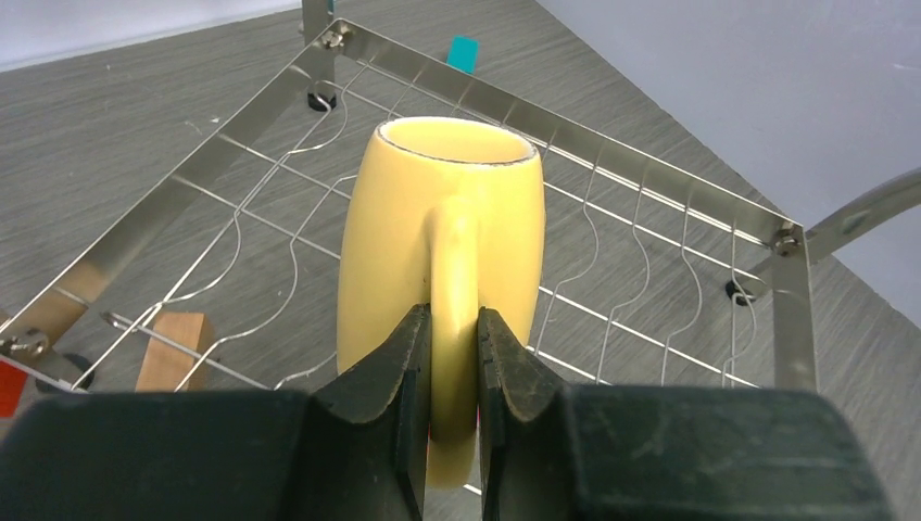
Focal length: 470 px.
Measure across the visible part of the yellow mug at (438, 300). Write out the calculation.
True size ≈ 7.0 cm
Opposite edges: (339, 287), (533, 314)
Size in pixels = √((533 − 339)² + (314 − 287)²) = 196 px
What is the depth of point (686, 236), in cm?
40.5
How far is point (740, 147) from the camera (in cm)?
48.2
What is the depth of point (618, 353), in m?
0.330
